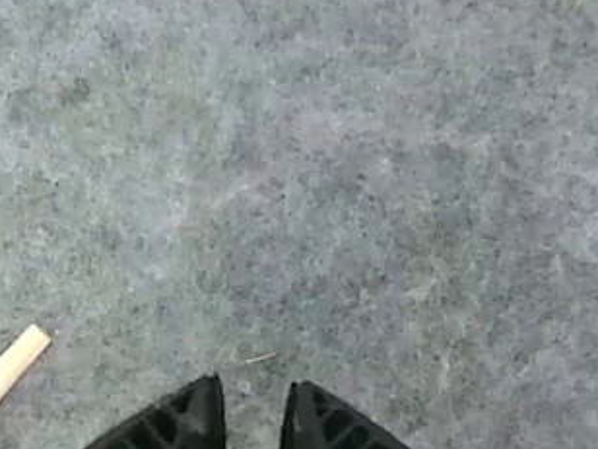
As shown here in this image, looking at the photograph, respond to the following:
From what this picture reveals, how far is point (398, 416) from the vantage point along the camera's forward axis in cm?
14.7

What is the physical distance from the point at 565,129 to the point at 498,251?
0.025 meters

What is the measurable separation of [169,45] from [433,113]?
0.048m

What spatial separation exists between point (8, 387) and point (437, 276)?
0.246ft

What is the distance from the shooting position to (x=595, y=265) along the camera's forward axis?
0.498 ft

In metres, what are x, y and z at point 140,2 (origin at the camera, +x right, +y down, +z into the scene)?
(-0.028, -0.039, 0.158)

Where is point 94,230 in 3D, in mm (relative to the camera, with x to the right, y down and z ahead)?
(-35, 1, 152)

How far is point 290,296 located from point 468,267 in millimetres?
31

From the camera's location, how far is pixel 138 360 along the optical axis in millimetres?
148

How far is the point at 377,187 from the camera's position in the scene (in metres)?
0.153

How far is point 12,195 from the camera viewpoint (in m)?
0.152

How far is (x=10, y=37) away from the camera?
0.514 ft

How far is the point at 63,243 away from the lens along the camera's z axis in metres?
0.151

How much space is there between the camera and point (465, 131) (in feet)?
0.508

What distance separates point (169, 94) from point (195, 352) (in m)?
0.045

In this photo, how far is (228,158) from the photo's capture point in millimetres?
153

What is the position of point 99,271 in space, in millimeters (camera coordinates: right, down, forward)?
(-34, 8, 150)

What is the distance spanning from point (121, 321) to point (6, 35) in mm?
55
